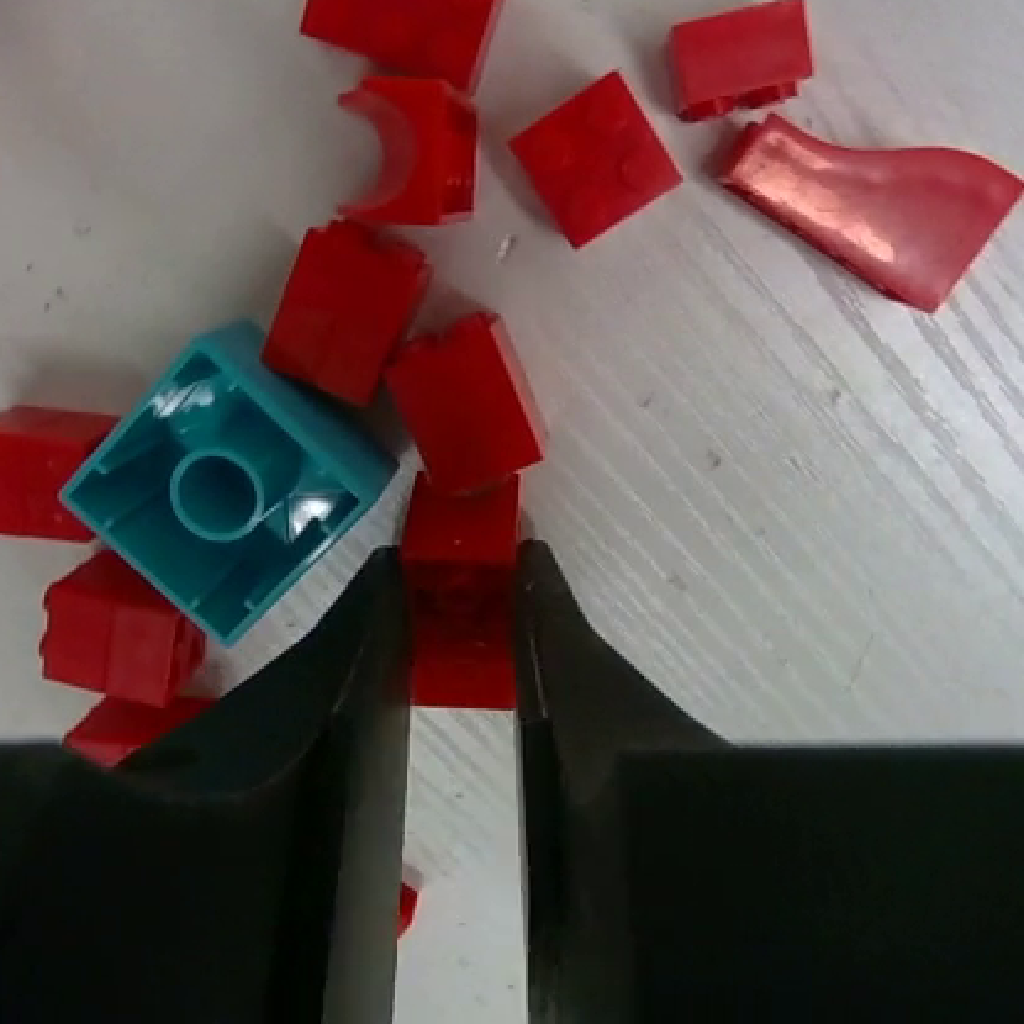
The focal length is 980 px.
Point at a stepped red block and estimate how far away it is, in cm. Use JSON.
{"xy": [119, 640], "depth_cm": 14.5}
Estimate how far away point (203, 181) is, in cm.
14.1
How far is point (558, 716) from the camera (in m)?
0.082
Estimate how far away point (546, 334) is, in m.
0.143
